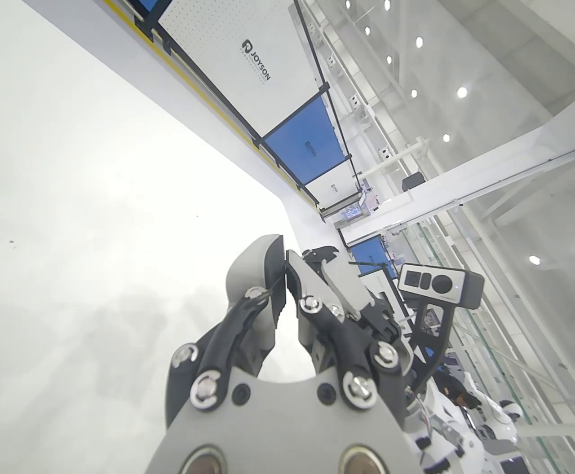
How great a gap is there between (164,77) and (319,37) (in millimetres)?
5064

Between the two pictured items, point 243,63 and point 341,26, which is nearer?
point 243,63

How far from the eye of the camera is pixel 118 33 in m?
1.174

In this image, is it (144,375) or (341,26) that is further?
(341,26)

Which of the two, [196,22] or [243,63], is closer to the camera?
[196,22]

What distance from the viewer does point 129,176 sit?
0.856 feet

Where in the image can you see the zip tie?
(274, 285)

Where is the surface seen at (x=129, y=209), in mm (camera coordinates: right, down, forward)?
(-184, -49, 245)

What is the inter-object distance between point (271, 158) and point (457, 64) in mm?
2998

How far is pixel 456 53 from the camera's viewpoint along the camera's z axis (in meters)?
2.699

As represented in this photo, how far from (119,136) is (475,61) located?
424.9cm

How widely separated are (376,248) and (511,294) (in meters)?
2.450

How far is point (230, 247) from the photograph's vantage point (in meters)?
0.393

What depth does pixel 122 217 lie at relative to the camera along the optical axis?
0.766ft

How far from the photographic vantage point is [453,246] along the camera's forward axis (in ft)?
14.131

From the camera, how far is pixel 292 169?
306.6cm

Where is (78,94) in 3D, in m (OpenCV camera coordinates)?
(-0.248, -0.190, 0.238)

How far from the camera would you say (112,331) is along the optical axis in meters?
0.185
